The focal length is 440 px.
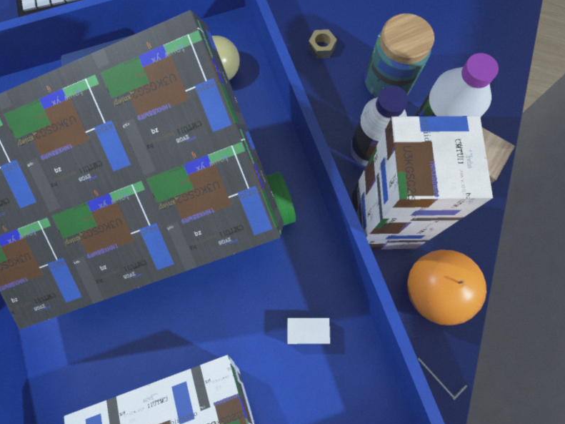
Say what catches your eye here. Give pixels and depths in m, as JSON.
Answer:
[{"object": "box", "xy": [124, 173], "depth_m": 0.390}, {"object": "jar", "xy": [399, 53], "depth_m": 0.490}, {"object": "nut", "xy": [323, 38], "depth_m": 0.598}]

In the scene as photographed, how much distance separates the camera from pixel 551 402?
74.3 cm

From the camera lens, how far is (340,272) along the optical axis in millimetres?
515

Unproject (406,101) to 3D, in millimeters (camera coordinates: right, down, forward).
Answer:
(124, -110, 445)

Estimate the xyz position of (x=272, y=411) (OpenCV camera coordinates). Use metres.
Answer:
(-0.011, 0.213, 0.473)

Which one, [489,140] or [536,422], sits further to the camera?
[536,422]

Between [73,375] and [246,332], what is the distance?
19.1 cm

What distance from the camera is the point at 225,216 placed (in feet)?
1.28

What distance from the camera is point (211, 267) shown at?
515mm

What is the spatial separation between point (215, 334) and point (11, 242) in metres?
0.22

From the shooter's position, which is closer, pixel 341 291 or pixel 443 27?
pixel 341 291

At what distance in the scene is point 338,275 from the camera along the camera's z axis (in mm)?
514

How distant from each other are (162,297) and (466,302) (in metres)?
0.33

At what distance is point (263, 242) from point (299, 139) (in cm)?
20.6

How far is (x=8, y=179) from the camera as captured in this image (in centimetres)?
39.9

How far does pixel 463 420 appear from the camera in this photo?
47.6 centimetres

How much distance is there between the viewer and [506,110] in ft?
1.90

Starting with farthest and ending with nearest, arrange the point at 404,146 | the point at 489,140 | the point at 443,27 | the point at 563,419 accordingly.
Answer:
the point at 563,419 > the point at 443,27 > the point at 489,140 > the point at 404,146
